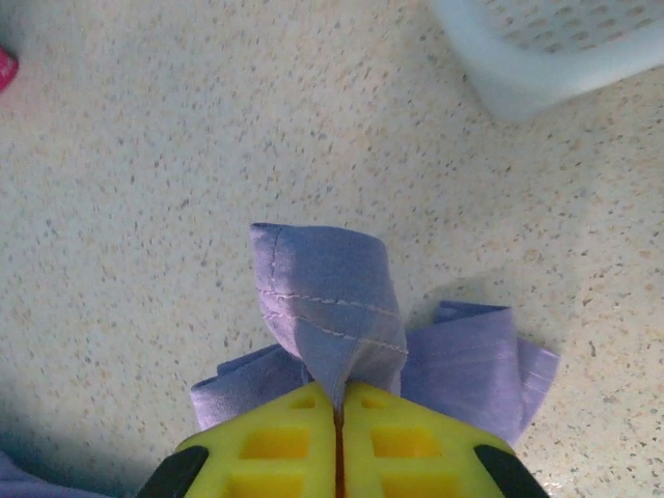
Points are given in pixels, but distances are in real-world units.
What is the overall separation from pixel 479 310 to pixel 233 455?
0.554 ft

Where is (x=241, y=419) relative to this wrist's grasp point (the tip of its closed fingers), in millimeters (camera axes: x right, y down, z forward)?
(-18, -5, -20)

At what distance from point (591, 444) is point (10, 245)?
38.8cm

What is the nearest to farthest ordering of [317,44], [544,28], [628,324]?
[628,324] < [544,28] < [317,44]

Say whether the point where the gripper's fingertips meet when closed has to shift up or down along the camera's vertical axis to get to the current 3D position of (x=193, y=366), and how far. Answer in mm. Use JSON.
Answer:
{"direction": "down", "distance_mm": 35}

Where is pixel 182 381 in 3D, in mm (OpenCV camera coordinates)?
(-93, 78, 247)

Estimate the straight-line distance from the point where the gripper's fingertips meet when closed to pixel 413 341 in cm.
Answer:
11.6

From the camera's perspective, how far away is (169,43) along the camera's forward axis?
29.8 cm

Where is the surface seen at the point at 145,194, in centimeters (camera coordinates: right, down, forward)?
(-12.9, -4.0, 27.7)

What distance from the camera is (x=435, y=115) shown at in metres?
0.246

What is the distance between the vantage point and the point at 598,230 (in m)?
0.216

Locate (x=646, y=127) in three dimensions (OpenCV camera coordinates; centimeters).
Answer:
(17.2, -6.9, 22.1)

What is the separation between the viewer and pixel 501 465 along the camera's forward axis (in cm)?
5.8

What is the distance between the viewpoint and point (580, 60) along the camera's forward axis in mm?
130

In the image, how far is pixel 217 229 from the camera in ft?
0.858

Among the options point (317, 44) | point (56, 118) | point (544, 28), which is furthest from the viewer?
point (56, 118)

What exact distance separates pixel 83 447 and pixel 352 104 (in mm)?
275

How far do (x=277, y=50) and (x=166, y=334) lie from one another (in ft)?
0.667

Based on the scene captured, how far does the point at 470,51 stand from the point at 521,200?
0.114 m

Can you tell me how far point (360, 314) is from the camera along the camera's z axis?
88 mm

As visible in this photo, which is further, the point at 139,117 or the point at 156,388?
the point at 139,117

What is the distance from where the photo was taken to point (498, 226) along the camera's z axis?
227 millimetres

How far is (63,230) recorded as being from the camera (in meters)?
0.286

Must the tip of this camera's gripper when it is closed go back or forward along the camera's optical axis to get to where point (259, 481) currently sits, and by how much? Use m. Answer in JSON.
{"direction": "back", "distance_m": 0.034}

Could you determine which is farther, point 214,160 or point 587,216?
point 214,160

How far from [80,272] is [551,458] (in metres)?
0.306

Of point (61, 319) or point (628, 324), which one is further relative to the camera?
point (61, 319)
